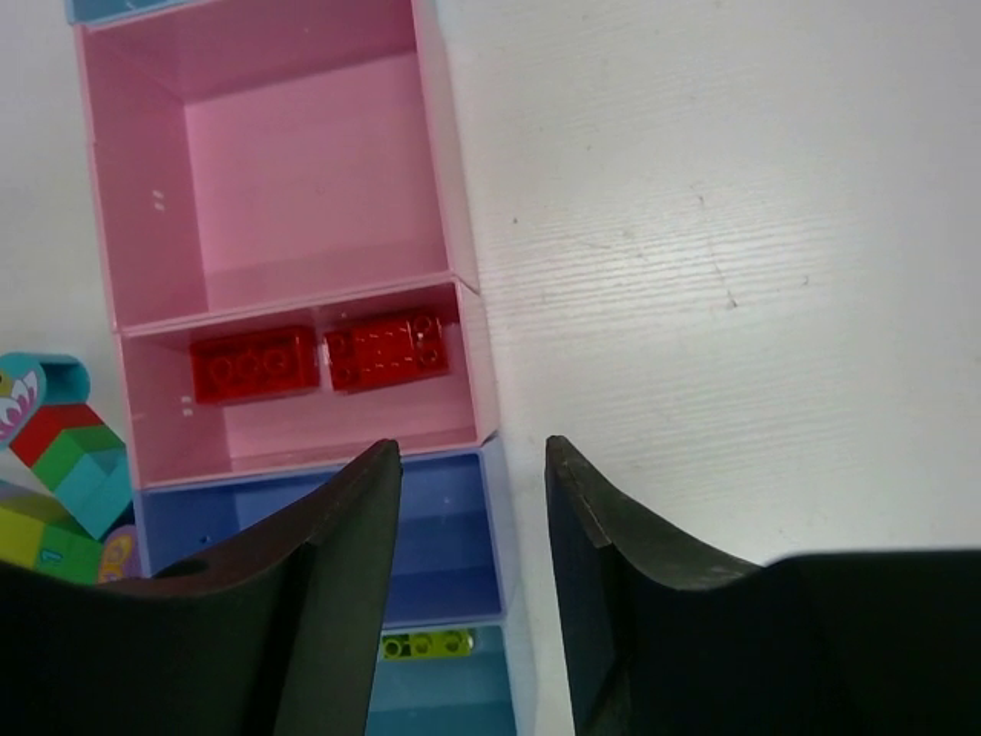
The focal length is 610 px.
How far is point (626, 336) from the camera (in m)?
0.323
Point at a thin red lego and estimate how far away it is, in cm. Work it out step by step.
Pixel: (273, 361)
Endpoints: (193, 373), (316, 356)
Size in pixels = √((316 − 193)² + (373 − 356)²) = 124 px
Physical size ≈ 6.7 cm
Distance = focal length × physical size ÷ size in pixels = 610 × 6.7 ÷ 124 = 33.0 cm
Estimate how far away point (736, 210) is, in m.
0.316
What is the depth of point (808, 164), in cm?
31.2
